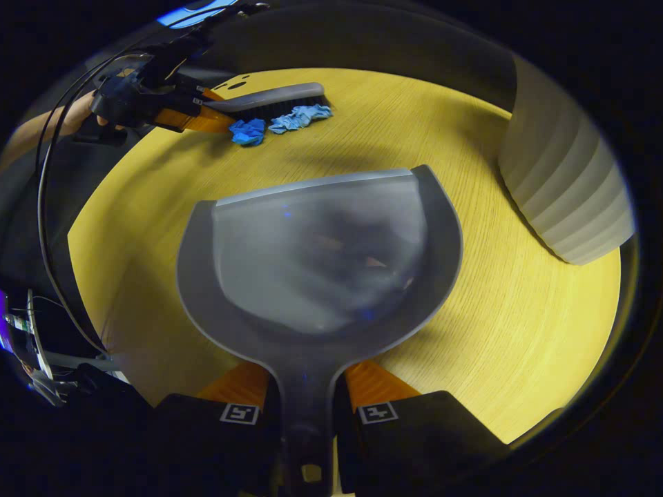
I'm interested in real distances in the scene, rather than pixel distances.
Going straight from the spot at pixel column 336, row 163 to the spot at pixel column 408, row 212 covers 102 mm.
The spot at pixel column 408, row 212 is at a depth of 163 mm.
Between the spot at pixel column 336, row 163 and the spot at pixel column 213, row 321, the one that lies farther from the camera is the spot at pixel column 336, row 163.
